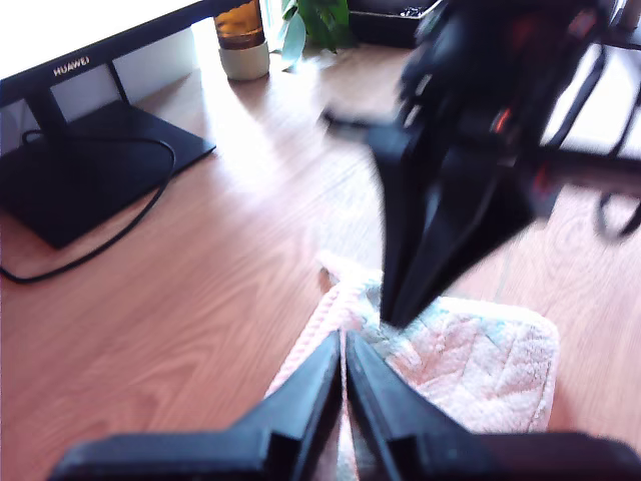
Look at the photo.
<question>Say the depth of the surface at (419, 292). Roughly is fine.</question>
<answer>19 cm</answer>
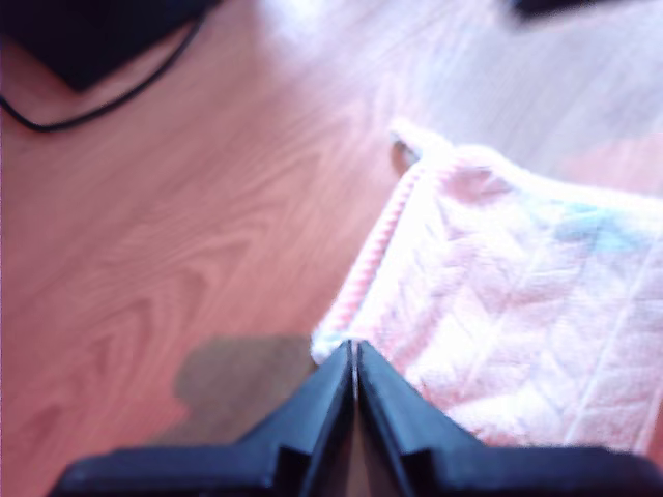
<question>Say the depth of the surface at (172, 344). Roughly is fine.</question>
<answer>23 cm</answer>
